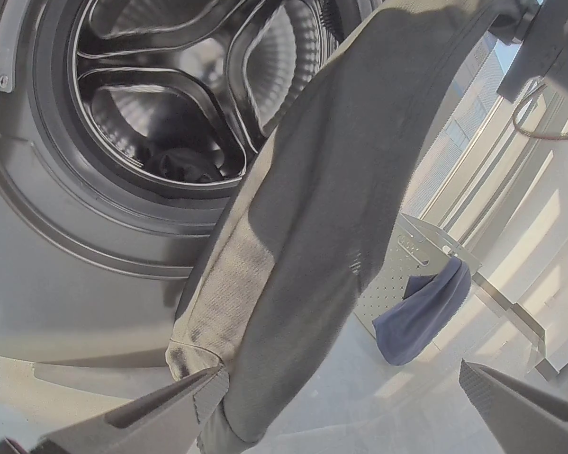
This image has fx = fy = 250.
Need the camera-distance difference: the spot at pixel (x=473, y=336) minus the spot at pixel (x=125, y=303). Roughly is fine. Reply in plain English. In this image, the spot at pixel (x=473, y=336) is behind the spot at pixel (x=125, y=303) by roughly 652 millimetres.
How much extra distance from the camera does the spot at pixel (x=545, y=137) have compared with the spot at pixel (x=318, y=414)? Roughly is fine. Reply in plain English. The depth of the spot at pixel (x=545, y=137) exceeds that of the spot at pixel (x=318, y=414) by 861 millimetres.
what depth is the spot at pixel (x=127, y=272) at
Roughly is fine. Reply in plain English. The estimated depth of the spot at pixel (x=127, y=272) from the camera is 261 millimetres.
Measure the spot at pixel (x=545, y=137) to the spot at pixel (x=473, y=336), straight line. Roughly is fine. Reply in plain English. The spot at pixel (x=545, y=137) and the spot at pixel (x=473, y=336) sit about 1868 millimetres from each other.
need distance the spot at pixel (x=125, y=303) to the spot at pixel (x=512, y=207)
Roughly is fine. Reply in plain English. The distance from the spot at pixel (x=125, y=303) to the spot at pixel (x=512, y=207) is 2517 millimetres.
